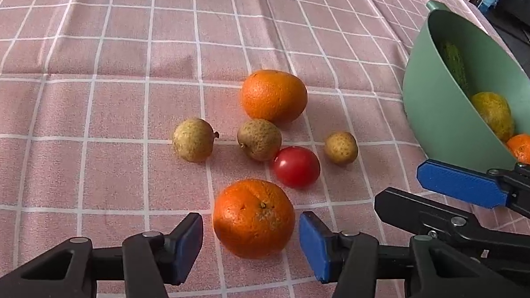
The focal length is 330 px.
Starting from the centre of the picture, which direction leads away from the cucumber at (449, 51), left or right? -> Left
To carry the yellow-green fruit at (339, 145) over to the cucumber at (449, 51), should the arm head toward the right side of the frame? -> Yes
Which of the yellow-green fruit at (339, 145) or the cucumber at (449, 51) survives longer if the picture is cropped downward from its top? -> The yellow-green fruit
